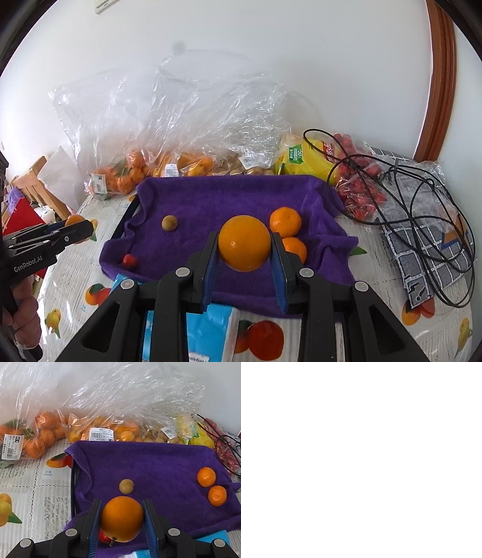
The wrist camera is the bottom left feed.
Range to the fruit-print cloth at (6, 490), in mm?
~224 mm
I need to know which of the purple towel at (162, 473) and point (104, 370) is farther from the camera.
The purple towel at (162, 473)
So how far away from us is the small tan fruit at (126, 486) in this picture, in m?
~0.257 m
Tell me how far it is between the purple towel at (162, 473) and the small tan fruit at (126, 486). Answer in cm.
~9.9 cm
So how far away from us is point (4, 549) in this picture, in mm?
~155 mm
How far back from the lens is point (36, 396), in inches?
~7.7 in
